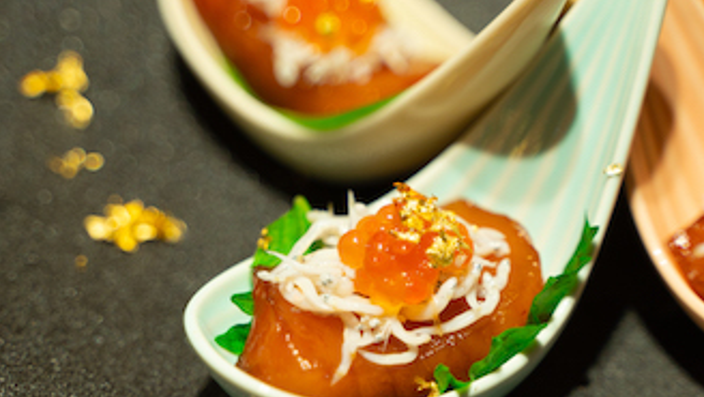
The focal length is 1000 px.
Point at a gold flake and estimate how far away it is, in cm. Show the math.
Pixel: (134, 224)
Opposite edges: (86, 222), (185, 228)
Span in pixels = sqrt((185 - 86)^2 + (228 - 222)^2) = 99 px
Physical span ≈ 1.7 cm
Depth = focal length * physical span / span in pixels = 1000 * 1.7 / 99 = 17.2 cm
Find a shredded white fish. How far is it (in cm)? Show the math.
Pixel: (370, 318)
Opposite edges: (258, 277), (499, 299)
Span in pixels = sqrt((499 - 258)^2 + (299 - 277)^2) = 242 px
Physical span ≈ 3.4 cm
Depth = focal length * physical span / span in pixels = 1000 * 3.4 / 242 = 14.0 cm
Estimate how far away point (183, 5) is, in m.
0.20
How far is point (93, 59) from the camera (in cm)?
20.3
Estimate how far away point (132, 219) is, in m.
0.18
